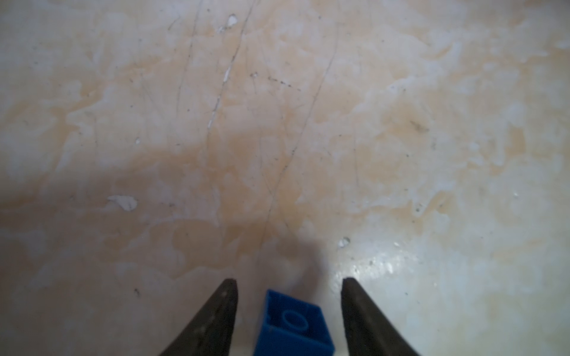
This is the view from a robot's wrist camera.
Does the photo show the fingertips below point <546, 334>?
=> no
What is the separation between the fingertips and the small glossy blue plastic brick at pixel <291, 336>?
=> 0.018 metres
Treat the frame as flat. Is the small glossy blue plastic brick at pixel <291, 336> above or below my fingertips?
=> below
